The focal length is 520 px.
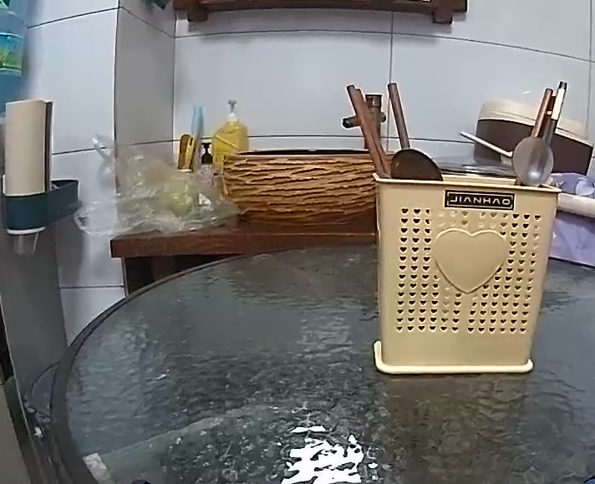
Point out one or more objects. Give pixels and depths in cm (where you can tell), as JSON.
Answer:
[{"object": "round glass table", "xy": [292, 407]}, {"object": "metal spoon", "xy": [534, 160], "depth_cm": 38.4}, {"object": "woven basket", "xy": [292, 185], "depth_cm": 99.2}, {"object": "dark wooden spoon", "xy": [414, 162], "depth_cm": 37.8}, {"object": "cream perforated utensil holder", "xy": [463, 273], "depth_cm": 37.4}]

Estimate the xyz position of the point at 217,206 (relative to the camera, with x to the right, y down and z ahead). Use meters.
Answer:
(-0.165, -0.076, 1.054)

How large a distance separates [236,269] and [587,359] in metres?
0.49

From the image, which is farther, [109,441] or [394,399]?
[394,399]

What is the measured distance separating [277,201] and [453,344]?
663 millimetres

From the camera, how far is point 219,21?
133.8 centimetres

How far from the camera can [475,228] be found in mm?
365

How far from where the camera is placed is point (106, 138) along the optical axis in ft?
3.31

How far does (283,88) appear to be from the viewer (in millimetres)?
1368

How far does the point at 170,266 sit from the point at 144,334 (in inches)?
20.87

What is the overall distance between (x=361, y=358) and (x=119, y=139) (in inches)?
31.86

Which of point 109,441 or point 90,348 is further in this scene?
point 90,348

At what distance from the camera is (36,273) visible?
0.97 meters

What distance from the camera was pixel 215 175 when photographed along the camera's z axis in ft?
3.97

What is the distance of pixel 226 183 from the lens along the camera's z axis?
1100 millimetres

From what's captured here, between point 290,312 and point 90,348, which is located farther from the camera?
point 290,312

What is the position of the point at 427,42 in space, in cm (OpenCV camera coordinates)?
(33.7, -56.6, 132.1)

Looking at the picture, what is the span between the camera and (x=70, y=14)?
0.96 metres
